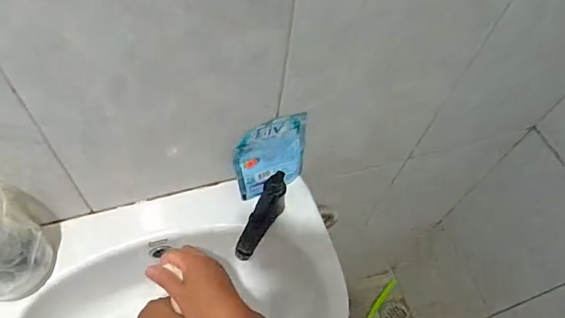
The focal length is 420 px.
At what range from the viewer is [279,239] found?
1.950ft

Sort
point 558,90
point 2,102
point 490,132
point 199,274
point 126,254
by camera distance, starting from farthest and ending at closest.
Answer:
point 490,132 → point 558,90 → point 126,254 → point 199,274 → point 2,102

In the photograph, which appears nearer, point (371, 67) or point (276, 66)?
point (276, 66)

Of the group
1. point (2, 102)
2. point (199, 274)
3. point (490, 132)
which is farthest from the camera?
point (490, 132)

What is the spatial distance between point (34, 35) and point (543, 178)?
34.57 inches

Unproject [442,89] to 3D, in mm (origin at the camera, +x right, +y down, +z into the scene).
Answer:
(210, -91, 591)

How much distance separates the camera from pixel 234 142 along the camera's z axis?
20.79 inches

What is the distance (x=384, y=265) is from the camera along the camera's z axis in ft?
4.666

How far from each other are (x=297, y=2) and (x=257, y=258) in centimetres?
37.1

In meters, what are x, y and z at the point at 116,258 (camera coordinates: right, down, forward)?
(-0.220, 0.132, 0.533)

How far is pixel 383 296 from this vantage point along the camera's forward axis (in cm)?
138.8

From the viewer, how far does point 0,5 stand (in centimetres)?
28.7

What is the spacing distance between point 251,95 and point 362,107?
16.1 centimetres

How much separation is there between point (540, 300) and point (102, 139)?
38.08 inches

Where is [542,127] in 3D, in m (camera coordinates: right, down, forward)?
(0.463, -0.054, 0.809)

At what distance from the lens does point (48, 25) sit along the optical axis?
0.314 metres

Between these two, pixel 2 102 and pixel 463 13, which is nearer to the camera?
pixel 2 102

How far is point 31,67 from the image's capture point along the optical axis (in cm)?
33.6

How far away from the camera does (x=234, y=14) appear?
374 mm

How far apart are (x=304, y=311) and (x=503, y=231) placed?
2.113 ft

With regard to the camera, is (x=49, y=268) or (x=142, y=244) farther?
(x=142, y=244)

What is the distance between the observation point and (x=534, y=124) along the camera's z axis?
823 millimetres

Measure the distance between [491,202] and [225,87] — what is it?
785mm
